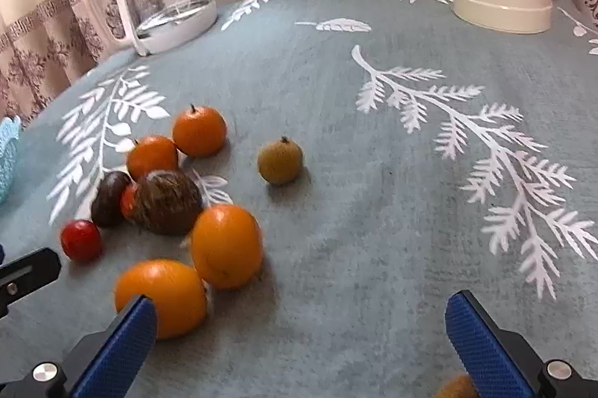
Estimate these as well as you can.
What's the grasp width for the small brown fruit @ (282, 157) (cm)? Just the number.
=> 2.8
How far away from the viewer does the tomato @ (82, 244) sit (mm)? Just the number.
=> 199
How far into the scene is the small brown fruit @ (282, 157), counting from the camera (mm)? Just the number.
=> 209
